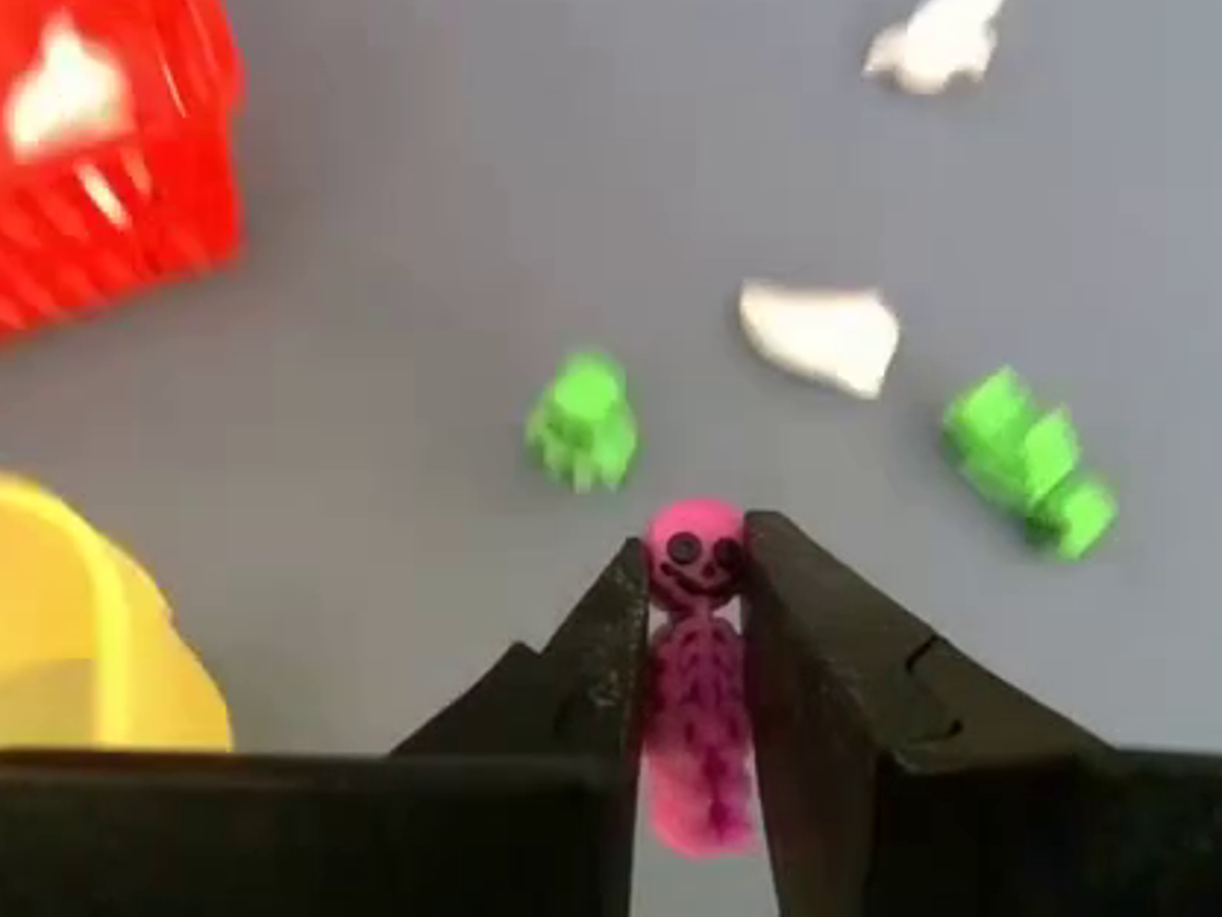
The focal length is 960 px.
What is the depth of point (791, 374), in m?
0.192
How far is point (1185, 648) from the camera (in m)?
0.174
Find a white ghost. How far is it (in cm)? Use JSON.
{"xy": [826, 330], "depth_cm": 18.5}
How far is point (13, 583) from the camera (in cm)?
12.9
